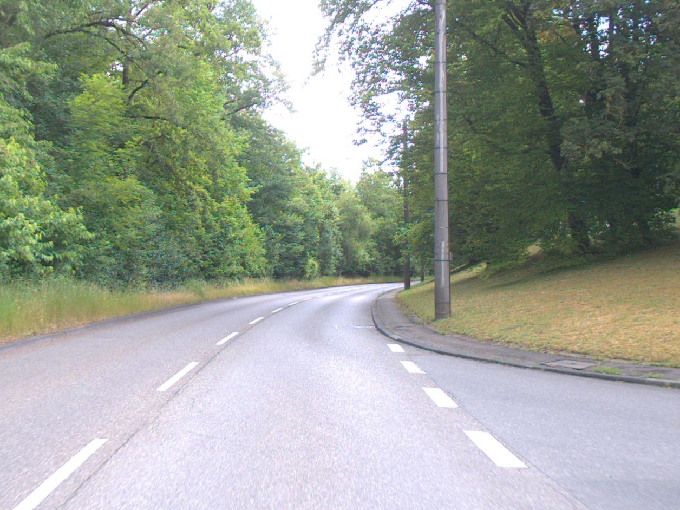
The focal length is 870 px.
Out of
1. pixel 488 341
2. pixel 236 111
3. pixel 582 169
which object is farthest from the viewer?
pixel 236 111

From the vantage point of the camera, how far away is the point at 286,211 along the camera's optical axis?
65.0 m

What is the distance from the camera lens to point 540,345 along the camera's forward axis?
50.5 ft

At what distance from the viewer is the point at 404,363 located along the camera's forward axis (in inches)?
559

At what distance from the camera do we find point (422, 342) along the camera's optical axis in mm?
17113

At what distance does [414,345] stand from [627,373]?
18.8 feet

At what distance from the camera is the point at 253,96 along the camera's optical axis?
199ft

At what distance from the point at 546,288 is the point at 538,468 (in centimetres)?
1661

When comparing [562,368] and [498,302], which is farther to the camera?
[498,302]

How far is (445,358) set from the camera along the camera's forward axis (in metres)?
15.0

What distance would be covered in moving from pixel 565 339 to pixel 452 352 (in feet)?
6.35

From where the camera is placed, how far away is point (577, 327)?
15973 millimetres

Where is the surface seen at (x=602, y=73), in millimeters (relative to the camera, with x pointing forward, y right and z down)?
(26853, 7903, -5210)

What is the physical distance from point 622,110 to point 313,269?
53431 mm

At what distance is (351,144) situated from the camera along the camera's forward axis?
29.7 meters

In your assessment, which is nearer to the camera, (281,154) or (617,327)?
(617,327)

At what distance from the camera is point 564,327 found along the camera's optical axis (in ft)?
53.5

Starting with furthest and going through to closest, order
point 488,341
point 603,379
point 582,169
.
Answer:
point 582,169
point 488,341
point 603,379

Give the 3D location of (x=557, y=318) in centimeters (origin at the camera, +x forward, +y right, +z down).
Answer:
(1741, 426, 118)

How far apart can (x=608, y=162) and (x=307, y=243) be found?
42.7 meters

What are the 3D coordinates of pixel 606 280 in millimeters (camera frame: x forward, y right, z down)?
(22285, 6662, 596)

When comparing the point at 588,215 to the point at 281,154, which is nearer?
the point at 588,215

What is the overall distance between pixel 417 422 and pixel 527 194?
20.6 m
